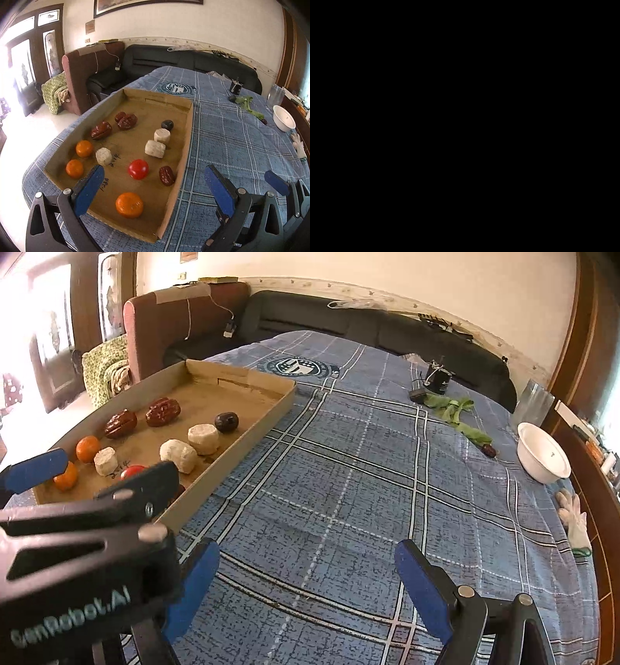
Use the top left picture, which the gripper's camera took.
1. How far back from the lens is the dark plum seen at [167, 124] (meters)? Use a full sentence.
The dark plum seen at [167, 124] has a depth from the camera of 0.245 m.
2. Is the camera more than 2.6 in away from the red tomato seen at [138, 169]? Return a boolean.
true
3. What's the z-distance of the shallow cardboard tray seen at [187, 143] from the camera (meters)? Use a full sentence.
The shallow cardboard tray seen at [187, 143] has a depth from the camera of 0.199 m.
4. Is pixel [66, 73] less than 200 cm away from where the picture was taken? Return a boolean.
true
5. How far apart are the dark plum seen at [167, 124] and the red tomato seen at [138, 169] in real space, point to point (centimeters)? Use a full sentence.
Between the dark plum seen at [167, 124] and the red tomato seen at [138, 169], the distance is 11.7 cm.
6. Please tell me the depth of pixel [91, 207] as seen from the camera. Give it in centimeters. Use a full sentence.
The estimated depth of pixel [91, 207] from the camera is 13.1 cm.
